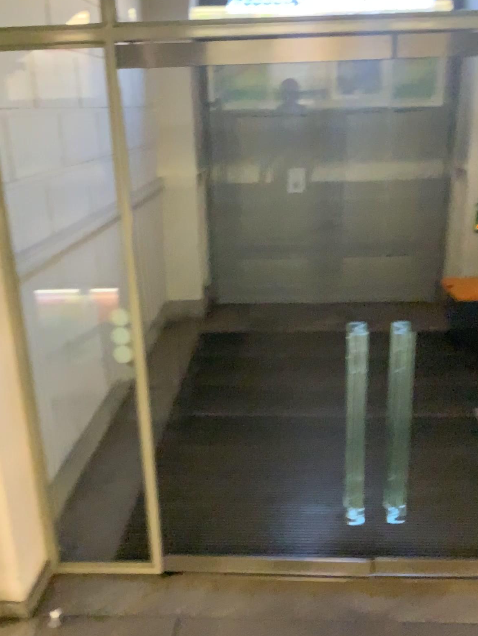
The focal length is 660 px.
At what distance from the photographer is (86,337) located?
495 cm

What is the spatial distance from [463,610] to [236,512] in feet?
5.15

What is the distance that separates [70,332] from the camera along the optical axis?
15.4ft

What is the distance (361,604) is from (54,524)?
79.4 inches

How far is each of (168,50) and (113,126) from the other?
44cm

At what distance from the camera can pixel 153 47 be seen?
3012 mm

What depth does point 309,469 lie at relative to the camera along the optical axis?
493 centimetres

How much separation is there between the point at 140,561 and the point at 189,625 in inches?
23.1

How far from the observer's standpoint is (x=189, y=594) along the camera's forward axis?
12.1 feet

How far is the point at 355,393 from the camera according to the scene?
139 inches

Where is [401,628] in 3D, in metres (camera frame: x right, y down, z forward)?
(0.85, 1.63, 3.40)

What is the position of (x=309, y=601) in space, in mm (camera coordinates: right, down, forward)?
(393, 1577, 3614)

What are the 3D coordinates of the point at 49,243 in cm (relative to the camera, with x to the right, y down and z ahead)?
(-122, -48, 429)

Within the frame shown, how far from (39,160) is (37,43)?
3.73 ft

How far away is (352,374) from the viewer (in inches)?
136

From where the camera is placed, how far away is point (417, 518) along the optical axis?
431 centimetres

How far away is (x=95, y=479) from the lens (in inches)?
193
